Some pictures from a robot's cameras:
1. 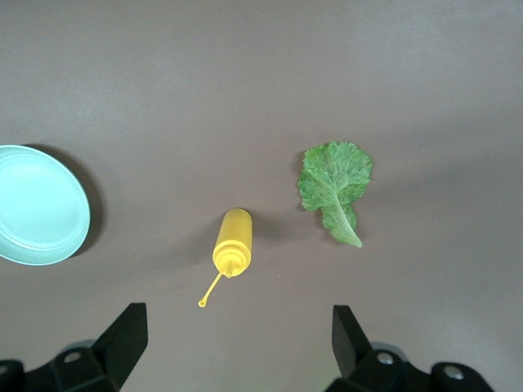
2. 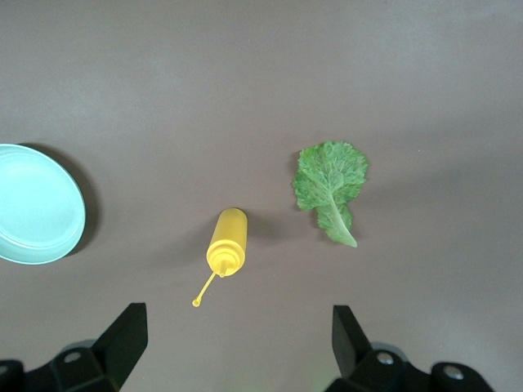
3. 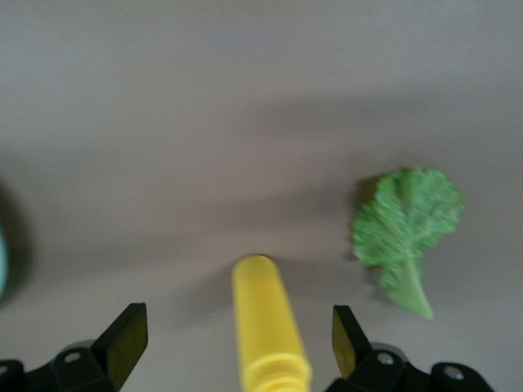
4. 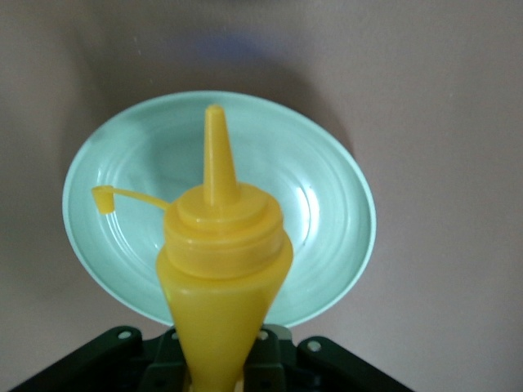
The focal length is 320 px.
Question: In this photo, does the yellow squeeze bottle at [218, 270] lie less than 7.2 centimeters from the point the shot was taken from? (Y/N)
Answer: N

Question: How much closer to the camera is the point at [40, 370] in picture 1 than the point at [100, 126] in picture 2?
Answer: 37.6 centimeters

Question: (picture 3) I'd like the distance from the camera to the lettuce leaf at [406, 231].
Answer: about 32.1 centimeters

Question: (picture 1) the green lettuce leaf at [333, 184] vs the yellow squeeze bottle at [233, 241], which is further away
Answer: the green lettuce leaf

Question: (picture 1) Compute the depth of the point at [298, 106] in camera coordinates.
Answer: about 47.5 centimeters

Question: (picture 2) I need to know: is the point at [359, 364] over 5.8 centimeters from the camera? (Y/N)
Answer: Y

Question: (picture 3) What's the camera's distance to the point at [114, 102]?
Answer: about 26.6 centimeters

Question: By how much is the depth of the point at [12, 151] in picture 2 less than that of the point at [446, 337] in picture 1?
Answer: 12.1 centimeters

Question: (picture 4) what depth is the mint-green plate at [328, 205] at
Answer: about 21.6 centimeters

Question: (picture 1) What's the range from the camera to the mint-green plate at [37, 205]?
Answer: about 51.0 centimeters

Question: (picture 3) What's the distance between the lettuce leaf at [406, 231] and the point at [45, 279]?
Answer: about 36.9 centimeters

